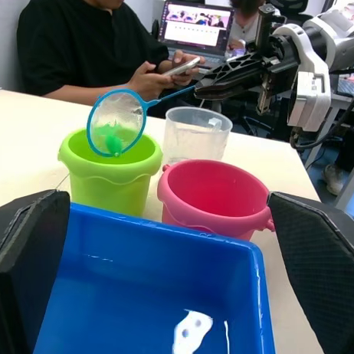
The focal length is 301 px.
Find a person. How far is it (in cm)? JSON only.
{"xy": [93, 46], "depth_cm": 88.8}
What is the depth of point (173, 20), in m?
1.285
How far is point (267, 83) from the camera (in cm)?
29.4
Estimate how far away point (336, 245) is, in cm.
6.5
